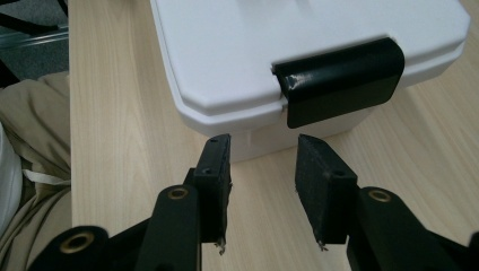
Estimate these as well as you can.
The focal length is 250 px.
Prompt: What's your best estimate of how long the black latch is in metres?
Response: 0.068

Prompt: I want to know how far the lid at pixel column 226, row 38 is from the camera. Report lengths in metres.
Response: 0.140

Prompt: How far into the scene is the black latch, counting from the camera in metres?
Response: 0.131

